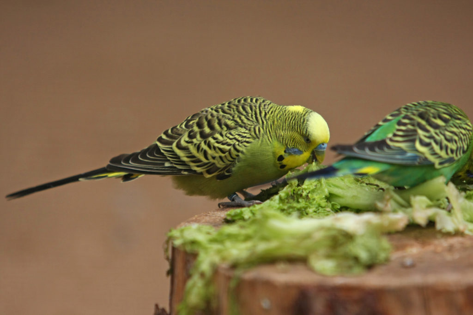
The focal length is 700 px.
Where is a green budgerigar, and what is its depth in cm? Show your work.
Position in the image: (221, 149)
Opposite edges: (6, 196), (328, 130)
Size in pixels = sqrt((328 - 6)^2 + (196 - 130)^2) = 329 px
Physical size: about 17.5 cm
Distance from the camera = focal length * physical size / size in pixels = 700 * 17.5 / 329 = 37.2 cm
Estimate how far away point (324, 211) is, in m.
0.329
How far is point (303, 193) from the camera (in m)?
0.340
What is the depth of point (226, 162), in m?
0.367
